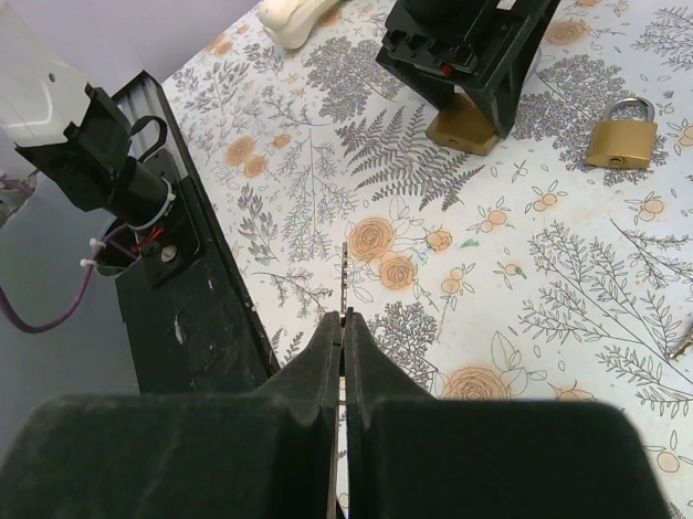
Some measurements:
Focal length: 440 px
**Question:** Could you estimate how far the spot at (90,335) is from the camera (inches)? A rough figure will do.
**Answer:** 18

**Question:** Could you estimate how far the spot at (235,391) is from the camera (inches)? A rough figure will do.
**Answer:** 13

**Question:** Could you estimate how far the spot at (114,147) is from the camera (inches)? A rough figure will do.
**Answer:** 16

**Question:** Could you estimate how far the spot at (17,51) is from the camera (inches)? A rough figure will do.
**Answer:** 12

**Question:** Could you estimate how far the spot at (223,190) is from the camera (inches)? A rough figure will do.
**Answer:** 18

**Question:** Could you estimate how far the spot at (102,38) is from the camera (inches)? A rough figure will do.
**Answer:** 24

